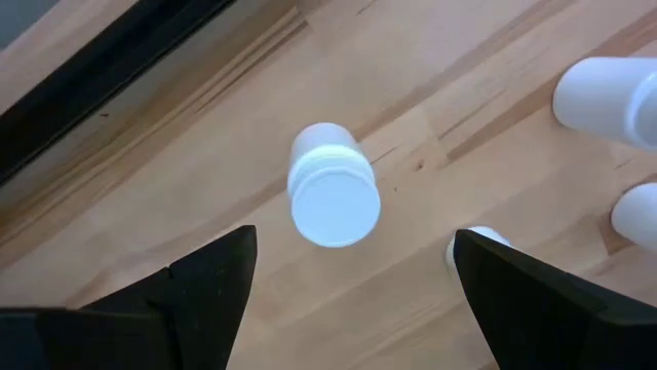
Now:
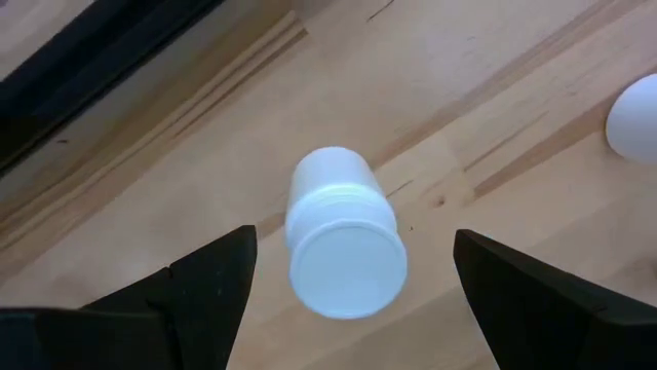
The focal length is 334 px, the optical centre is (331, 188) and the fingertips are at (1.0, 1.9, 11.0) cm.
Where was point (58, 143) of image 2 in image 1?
[99, 116]
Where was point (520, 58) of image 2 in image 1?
[483, 44]
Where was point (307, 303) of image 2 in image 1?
[306, 235]
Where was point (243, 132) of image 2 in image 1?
[251, 109]
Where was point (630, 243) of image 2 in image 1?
[577, 202]
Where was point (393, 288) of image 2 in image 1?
[368, 223]
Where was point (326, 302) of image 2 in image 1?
[321, 232]
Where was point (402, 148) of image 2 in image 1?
[385, 121]
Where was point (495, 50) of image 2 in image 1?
[462, 38]
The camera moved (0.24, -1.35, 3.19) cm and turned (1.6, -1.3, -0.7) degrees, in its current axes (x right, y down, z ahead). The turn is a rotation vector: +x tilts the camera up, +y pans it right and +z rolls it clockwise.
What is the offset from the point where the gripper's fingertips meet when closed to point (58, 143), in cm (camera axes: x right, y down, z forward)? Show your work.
Same point in image 1: (99, 116)
Lens distortion: small
Without the rotation = (99, 116) rotated by (-1.6, 1.3, 0.7) degrees = (112, 124)
Shift in x = 112 - 58 = 54 px
Pixels from centre = 112 - 331 = -219 px
Depth = (focal length × move right - pixels from centre × move ahead) / shift = (334 × 0.24 - (-219) × 3.19) / 54 = (80.16 - (-698.61)) / 54 = 778.77 / 54 = 14.4 cm
Right of the camera ≈ -12.0 cm
Down from the camera ≈ -2.0 cm
Offset = (right, down, depth) - fingertips = (-12.0, -2.0, 14.4) - (1.0, 1.9, 11.0) = (-13.0, -3.9, 3.4) cm
Would closing now pinch that exact spot? no
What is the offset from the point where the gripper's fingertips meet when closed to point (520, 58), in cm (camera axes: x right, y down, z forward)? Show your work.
Same point in image 1: (483, 44)
Lens distortion: small
Without the rotation = (483, 44) rotated by (-1.6, 1.3, 0.7) degrees = (492, 55)
Shift in x = 492 - 520 = -28 px
Pixels from centre = 492 - 331 = 161 px
Depth = (focal length × move right - pixels from centre × move ahead) / shift = (334 × 0.24 - 161 × 3.19) / (-28) = (80.16 - 513.59) / (-28) = -433.43 / (-28) = 15.5 cm
Right of the camera = (x - centre x) × depth / focal length = (520 - 331) × 15.5 / 334 = 8.8 cm
Down from the camera = (y - centre y) × depth / focal length = (58 - 188) × 15.5 / 334 = -6.0 cm
Offset = (right, down, depth) - fingertips = (8.8, -6.0, 15.5) - (1.0, 1.9, 11.0) = (7.8, -7.9, 4.5) cm
Would closing now pinch that exact spot? no
